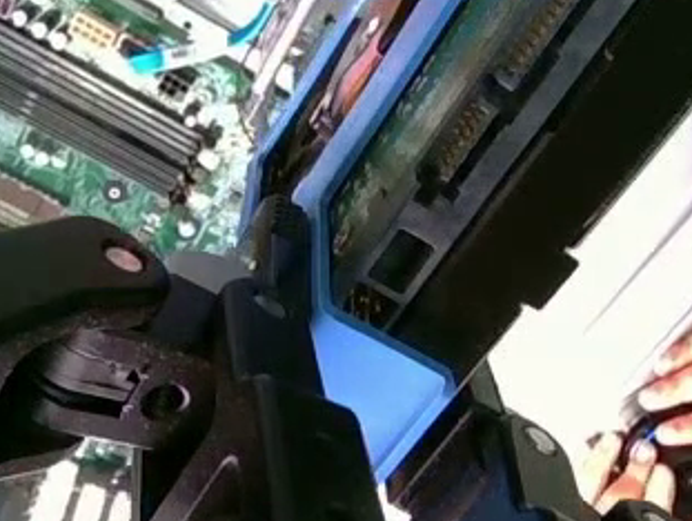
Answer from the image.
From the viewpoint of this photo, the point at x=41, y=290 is 9.5 cm away.
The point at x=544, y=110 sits 12.3 cm from the camera.
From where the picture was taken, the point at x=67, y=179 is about 42.4 cm away.
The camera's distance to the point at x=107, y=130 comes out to 40.9 cm.
